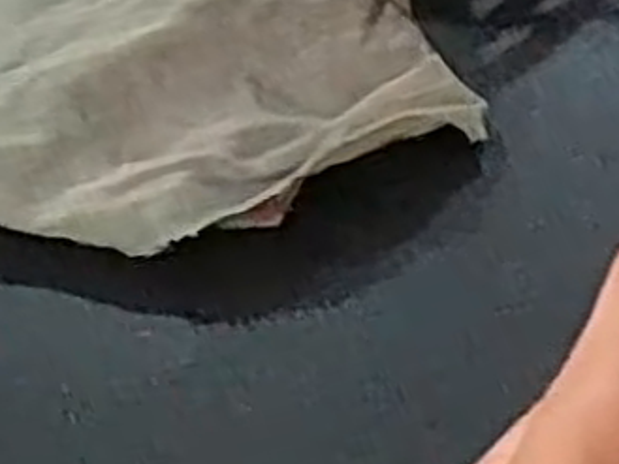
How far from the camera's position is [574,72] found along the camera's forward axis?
0.341 m

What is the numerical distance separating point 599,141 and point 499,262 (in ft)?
0.138

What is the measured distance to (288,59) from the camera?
1.080 feet

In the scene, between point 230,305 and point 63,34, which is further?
point 63,34

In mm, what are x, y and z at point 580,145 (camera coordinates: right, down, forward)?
(66, -21, 325)

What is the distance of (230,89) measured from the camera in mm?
327

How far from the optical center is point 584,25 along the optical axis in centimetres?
35.2

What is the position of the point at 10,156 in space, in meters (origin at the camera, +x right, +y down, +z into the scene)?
(-0.073, -0.018, 0.323)

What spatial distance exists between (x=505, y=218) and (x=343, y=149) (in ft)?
0.137

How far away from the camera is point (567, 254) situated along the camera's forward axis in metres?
0.310

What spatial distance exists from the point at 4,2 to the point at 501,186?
0.474 feet

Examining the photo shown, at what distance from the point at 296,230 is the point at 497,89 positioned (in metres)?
0.067

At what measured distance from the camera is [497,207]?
31.9 cm

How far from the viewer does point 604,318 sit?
0.223m

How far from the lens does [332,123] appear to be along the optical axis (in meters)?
0.320

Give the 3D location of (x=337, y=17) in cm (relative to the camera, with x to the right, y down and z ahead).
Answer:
(0.7, -5.4, 33.2)

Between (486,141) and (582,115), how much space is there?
0.085 feet

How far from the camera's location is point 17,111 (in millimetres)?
327

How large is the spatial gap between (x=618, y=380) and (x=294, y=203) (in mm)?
120

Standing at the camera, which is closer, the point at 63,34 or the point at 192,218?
the point at 192,218
